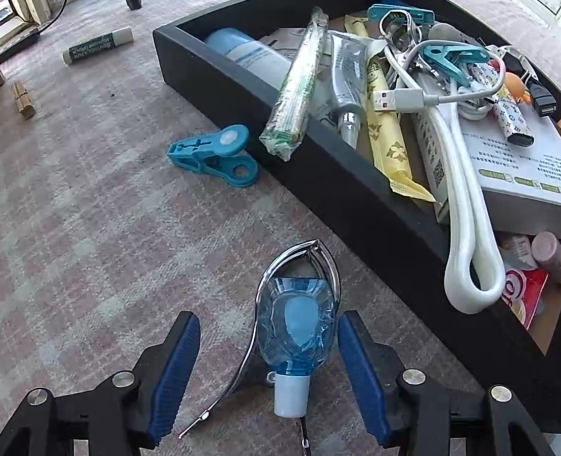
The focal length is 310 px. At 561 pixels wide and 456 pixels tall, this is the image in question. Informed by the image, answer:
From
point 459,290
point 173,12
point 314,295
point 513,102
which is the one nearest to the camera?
point 459,290

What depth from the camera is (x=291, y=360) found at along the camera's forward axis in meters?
0.107

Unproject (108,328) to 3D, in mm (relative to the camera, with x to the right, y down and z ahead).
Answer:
(-84, 49, 130)

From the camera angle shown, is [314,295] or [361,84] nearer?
[314,295]

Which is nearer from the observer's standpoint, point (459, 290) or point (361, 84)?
point (459, 290)

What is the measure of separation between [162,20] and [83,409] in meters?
0.319

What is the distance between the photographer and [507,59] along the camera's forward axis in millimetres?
170

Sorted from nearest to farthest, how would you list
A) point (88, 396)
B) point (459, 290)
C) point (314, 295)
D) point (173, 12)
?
point (88, 396)
point (459, 290)
point (314, 295)
point (173, 12)

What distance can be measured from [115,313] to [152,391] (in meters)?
0.080

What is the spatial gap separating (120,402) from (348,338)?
75 mm

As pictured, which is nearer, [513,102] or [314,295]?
[314,295]

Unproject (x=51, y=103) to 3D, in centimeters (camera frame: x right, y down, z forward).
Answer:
(-18.6, -10.4, 18.8)

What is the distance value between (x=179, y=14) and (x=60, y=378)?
0.323 m

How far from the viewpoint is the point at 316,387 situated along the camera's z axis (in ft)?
0.429

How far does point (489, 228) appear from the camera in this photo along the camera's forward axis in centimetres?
10.0

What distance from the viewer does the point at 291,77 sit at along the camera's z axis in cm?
14.0

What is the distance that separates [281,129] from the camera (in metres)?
0.110

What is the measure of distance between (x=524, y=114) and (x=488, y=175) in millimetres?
87

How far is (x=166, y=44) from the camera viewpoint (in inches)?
6.29

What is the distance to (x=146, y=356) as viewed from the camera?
83 millimetres

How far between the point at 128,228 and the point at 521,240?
235 mm

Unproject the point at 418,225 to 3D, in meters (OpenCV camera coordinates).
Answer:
(0.055, -0.001, 0.115)

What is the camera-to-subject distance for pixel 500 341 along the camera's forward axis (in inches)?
4.19
